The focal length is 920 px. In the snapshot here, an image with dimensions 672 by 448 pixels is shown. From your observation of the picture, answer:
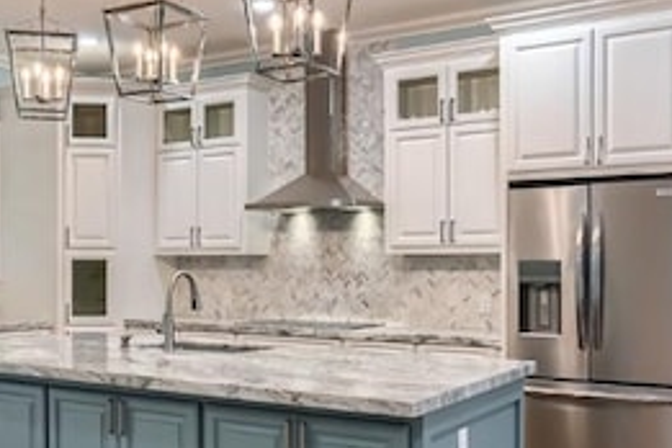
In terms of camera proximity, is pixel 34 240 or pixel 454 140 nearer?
pixel 454 140

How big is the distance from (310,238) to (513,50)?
196 centimetres

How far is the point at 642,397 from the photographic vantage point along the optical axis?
185 inches

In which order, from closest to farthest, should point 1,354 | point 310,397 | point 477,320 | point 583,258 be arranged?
point 310,397 → point 1,354 → point 583,258 → point 477,320

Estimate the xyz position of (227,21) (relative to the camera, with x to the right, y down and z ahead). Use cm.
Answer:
(-71, -130, 598)

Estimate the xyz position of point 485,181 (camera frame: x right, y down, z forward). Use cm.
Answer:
(83, -24, 539)

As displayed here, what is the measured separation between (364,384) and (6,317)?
14.0ft

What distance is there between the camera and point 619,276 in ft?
15.7

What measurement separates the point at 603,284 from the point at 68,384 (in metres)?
2.71

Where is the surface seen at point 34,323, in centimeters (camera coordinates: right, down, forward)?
(-214, 70, 636)

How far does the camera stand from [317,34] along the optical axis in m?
3.10

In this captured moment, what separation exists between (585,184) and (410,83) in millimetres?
1313

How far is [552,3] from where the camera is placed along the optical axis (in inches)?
201

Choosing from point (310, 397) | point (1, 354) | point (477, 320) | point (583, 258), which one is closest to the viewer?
point (310, 397)

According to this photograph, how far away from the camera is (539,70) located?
5.05m

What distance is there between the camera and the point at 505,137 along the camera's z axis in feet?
16.9

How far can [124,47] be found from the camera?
634 centimetres

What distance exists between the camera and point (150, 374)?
331cm

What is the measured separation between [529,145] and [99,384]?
2686 millimetres

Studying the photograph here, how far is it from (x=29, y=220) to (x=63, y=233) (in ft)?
1.14

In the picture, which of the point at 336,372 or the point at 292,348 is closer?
the point at 336,372

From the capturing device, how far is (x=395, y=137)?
5688 mm

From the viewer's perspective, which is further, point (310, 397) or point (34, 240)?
point (34, 240)
